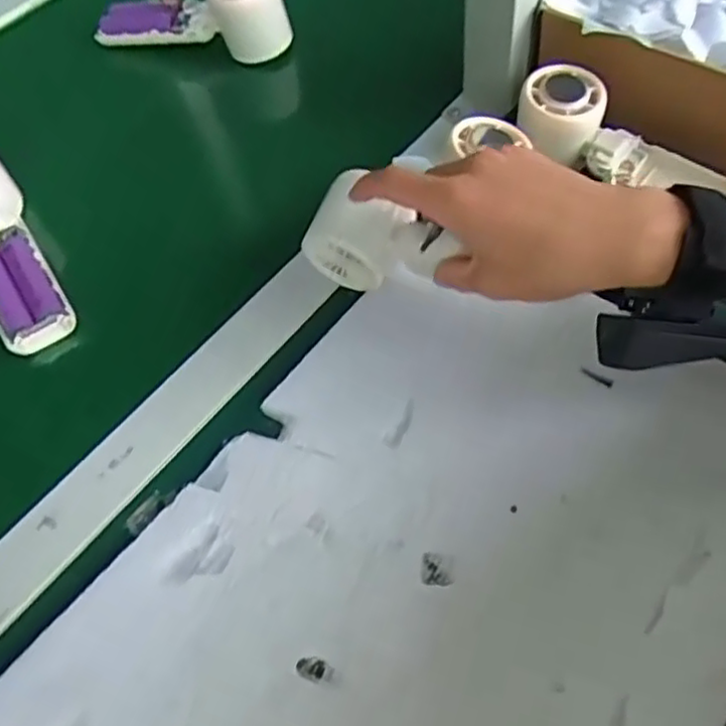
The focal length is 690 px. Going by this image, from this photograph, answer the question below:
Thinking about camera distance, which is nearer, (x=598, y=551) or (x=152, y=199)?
(x=598, y=551)

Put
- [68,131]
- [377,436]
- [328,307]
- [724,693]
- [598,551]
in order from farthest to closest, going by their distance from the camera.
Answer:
[68,131], [328,307], [377,436], [598,551], [724,693]

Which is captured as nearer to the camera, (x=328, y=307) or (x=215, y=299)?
(x=328, y=307)

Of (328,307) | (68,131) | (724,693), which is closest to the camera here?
(724,693)

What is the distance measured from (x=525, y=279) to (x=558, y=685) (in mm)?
193

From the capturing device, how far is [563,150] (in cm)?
46.8

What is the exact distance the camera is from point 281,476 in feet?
1.235

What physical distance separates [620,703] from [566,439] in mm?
134

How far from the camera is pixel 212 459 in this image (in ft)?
1.291

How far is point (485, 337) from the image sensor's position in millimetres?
403

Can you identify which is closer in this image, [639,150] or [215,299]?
[639,150]

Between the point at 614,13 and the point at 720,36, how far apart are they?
0.233ft

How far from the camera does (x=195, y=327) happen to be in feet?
2.816

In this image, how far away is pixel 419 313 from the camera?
1.361 feet

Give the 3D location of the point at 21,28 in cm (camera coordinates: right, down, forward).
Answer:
(-29.2, -28.8, 62.3)

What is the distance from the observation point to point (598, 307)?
37.1 cm

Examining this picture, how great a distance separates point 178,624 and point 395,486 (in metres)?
0.126

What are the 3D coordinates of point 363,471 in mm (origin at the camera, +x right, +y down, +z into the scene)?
(1, 59, 375)

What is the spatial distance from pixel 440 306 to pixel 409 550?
145 mm

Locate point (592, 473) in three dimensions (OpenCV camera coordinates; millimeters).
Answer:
(125, 60, 364)

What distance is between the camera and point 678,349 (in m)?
0.342

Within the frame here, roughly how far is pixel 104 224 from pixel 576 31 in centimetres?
52.6

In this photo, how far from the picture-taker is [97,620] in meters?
0.346
